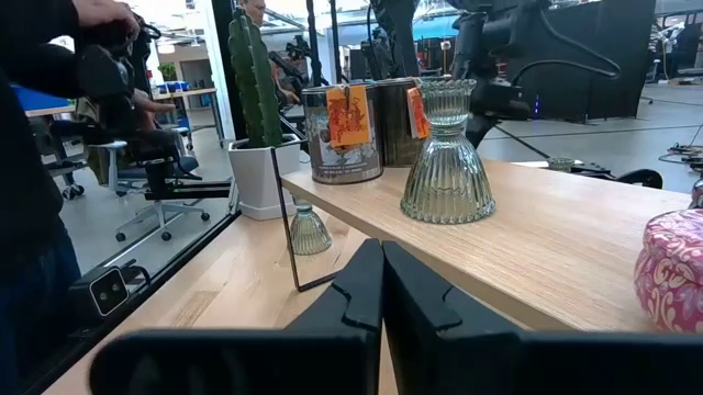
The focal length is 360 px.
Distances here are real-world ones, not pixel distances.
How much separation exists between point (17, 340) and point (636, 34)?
18.822 feet

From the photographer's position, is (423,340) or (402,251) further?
(402,251)

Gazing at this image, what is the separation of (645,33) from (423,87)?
5.557 metres

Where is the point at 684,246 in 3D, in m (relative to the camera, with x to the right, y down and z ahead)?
(0.111, 0.016, 0.117)

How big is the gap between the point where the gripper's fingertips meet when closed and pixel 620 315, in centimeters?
11.0

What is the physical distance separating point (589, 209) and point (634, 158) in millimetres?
3836

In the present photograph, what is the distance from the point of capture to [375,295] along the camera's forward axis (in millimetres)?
71

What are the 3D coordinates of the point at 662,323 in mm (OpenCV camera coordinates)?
(111, 45, 126)

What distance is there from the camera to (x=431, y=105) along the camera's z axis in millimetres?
241

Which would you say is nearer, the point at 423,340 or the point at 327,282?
the point at 423,340

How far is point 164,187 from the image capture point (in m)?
0.857

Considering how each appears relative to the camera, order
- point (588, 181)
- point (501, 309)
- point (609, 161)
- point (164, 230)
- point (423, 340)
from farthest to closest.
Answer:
point (609, 161) → point (164, 230) → point (588, 181) → point (501, 309) → point (423, 340)

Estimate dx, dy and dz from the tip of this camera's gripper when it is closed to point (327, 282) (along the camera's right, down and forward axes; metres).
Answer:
(-0.040, 0.090, 0.347)

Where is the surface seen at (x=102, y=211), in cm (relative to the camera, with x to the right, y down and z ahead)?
(-221.0, 12.2, 314.9)

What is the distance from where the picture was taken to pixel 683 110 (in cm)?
501.9

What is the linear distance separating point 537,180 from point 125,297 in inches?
18.73

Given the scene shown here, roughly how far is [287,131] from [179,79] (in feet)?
15.311

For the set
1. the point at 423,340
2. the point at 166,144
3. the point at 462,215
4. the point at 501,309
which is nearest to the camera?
the point at 423,340

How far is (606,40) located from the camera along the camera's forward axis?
4218 mm

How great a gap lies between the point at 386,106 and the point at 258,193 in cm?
38.4

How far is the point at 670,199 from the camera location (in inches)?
9.80

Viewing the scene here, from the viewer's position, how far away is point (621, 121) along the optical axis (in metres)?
4.559

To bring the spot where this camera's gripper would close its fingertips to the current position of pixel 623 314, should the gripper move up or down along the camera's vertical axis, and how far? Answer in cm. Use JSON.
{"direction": "down", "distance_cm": 2.9}

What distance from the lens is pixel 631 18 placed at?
4.125m

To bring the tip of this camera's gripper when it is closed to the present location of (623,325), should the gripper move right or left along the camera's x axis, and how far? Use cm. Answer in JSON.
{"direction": "right", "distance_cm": 9.7}

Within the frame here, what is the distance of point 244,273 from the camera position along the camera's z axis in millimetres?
491
